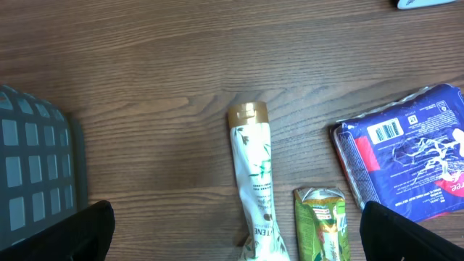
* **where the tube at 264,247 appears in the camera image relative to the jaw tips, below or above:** below
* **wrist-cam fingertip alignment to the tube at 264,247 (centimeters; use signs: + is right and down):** (+3.5, +14.7)
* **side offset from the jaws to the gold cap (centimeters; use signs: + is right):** +1.7
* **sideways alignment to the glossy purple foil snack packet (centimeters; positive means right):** +17.3
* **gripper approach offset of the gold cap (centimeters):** 17.9
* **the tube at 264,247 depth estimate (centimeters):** 24.8
